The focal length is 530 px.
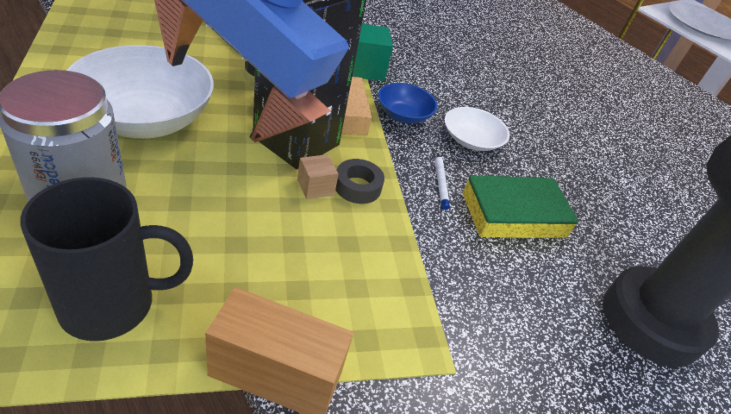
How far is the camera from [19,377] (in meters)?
0.396

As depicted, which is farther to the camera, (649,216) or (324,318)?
(649,216)

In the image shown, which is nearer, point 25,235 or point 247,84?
point 25,235

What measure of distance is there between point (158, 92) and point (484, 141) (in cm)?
42.6

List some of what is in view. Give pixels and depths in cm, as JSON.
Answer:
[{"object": "cube", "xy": [317, 176], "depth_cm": 56.4}, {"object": "block", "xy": [276, 352], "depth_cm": 37.8}, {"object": "mug", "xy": [104, 272], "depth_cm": 37.5}, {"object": "pen", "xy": [442, 183], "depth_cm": 63.3}]

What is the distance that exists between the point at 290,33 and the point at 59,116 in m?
0.229

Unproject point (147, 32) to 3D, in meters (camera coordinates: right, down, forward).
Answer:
(-0.314, -0.251, 0.765)

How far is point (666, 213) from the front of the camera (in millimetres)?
688

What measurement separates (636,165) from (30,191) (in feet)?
2.432

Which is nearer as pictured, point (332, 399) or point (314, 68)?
point (314, 68)

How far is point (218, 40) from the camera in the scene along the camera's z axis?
30.92 inches

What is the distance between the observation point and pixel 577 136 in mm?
780

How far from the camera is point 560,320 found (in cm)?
53.0

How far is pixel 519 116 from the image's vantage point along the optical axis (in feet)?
2.599

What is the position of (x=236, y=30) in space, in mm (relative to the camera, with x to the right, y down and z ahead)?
(-84, -114, 344)

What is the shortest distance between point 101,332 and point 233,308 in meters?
0.114

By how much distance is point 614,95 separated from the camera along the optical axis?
0.894 metres

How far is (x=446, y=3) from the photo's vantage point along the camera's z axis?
1042mm
